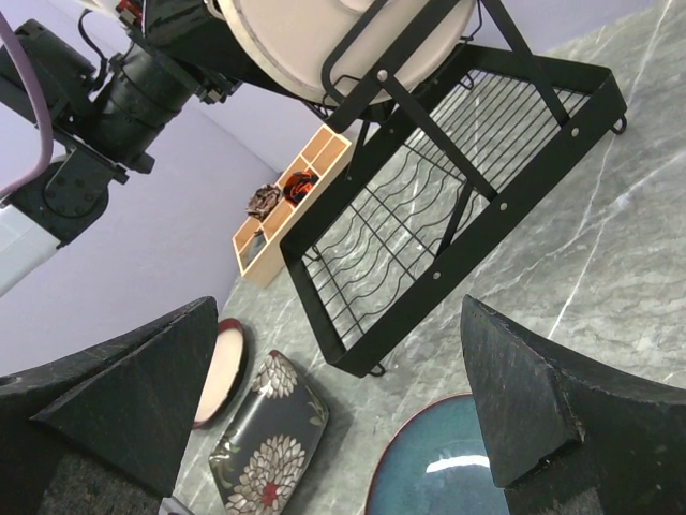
Question: Is the round cream plate near [289, 37] located at the right of the gripper, in this picture?
Answer: no

Question: What's the forward offset of the round teal plate near [432, 469] from the fingertips along the tool axis? (Unit: cm) Leave out the unit.
Answer: 1.3

Question: Should you shift left or right to be lined up with the round teal plate near [432, 469]?
Answer: right

Question: I need the approach-axis distance from the fingertips to the round cream plate near [289, 37]. (Unit: cm) Leave out the unit.
Answer: 22.2

